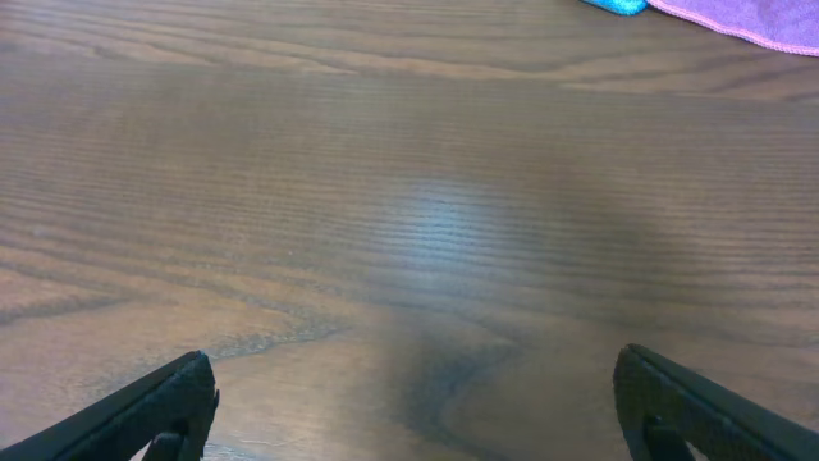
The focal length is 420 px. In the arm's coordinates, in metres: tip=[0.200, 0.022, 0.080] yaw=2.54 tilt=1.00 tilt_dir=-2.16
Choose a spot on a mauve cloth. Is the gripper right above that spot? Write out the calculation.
Mauve cloth: pixel (774, 23)
Spot straight below the gripper: (411, 434)
Gap right in the picture: about 0.256 m
Gap up in the picture: about 0.257 m
Picture right, in the arm's axes = (cos(yaw), sin(yaw)) = (cos(2.54), sin(2.54)) = (-0.824, 0.566)
Picture up, in the arm's axes = (-sin(yaw), cos(yaw)) = (-0.566, -0.824)
Move = gap right * picture right + gap up * picture up = 0.256 * (-0.824, 0.566) + 0.257 * (-0.566, -0.824) = (-0.356, -0.067) m
Target = tip + move = (0.200, 0.022) + (-0.356, -0.067) = (-0.156, -0.045) m
Length of the move = sqrt((-0.356)^2 + (-0.067)^2) = 0.362 m
Lined up (within 0.02 m)? 0.362 >= 0.02, so no
